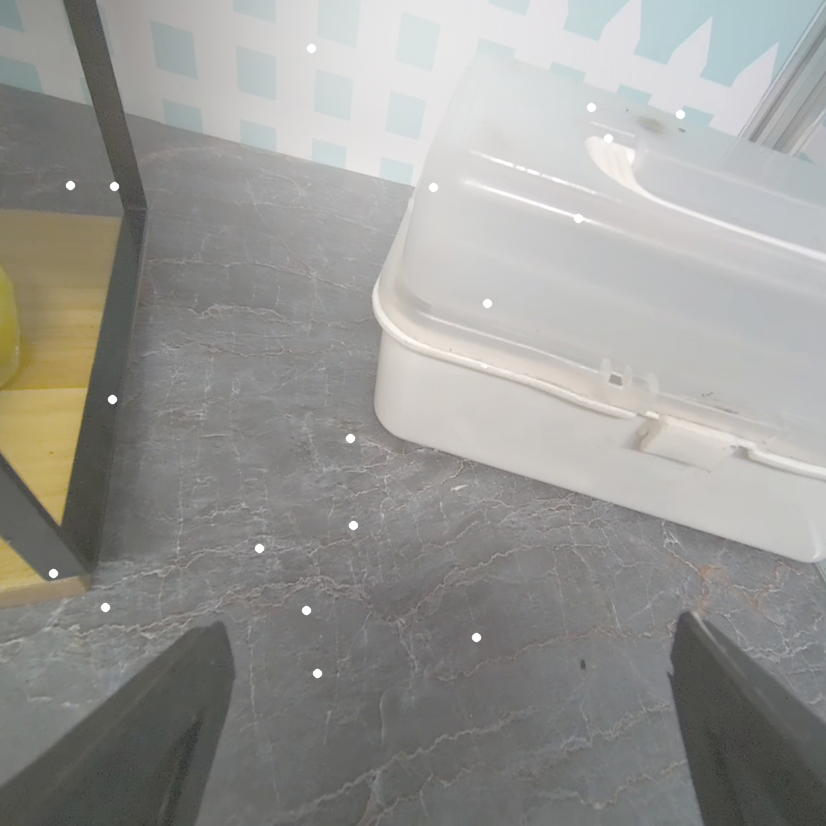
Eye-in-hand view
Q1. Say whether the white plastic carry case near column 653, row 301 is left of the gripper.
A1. no

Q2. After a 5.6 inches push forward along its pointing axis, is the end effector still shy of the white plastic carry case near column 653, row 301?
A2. no

